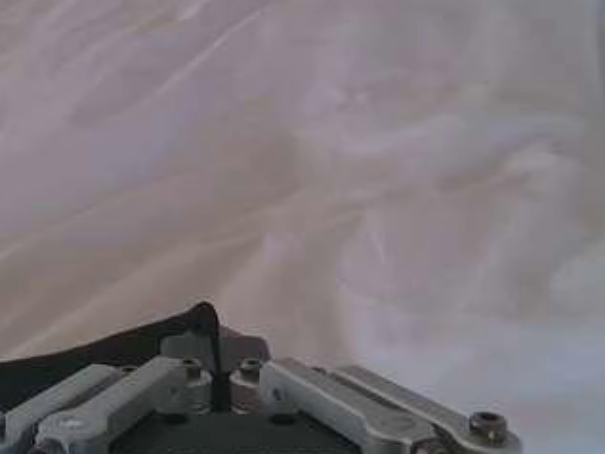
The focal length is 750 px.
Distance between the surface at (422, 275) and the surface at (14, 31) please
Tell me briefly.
The Euclidean distance from the surface at (422, 275) to the surface at (14, 31) measures 44.1 cm.
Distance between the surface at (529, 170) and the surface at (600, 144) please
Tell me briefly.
The Euclidean distance from the surface at (529, 170) to the surface at (600, 144) measures 4.0 cm.
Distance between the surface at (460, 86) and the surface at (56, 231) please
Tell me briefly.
The Euclidean distance from the surface at (460, 86) to the surface at (56, 231) measures 23.9 cm.
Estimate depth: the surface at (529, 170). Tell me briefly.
The distance from the camera to the surface at (529, 170) is 36.5 cm.
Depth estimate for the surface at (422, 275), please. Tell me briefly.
The distance between the lens and the surface at (422, 275) is 31.8 cm.
